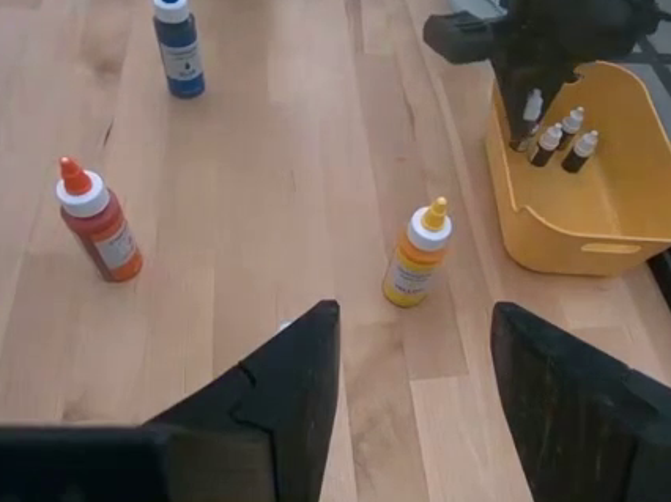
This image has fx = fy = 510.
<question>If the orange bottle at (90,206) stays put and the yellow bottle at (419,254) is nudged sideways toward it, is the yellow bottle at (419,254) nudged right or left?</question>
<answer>left</answer>
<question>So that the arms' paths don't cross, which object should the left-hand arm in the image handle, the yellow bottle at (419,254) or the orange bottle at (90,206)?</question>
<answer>the orange bottle</answer>
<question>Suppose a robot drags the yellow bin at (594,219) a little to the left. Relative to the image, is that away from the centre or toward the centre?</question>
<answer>toward the centre</answer>
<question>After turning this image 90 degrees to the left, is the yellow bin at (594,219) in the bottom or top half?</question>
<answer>top</answer>
